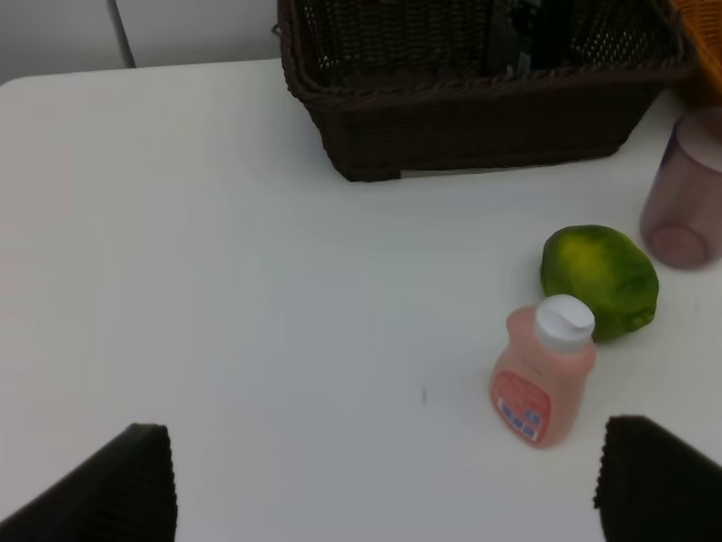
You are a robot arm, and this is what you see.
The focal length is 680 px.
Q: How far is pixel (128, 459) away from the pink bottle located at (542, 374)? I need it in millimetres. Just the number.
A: 281
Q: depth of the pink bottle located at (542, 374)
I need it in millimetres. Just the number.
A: 353
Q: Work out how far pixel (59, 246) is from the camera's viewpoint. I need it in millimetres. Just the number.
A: 513
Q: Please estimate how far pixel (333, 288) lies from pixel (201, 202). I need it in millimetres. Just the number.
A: 139
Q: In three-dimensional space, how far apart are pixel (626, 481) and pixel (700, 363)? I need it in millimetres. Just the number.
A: 363
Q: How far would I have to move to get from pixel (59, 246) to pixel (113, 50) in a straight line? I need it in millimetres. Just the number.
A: 272
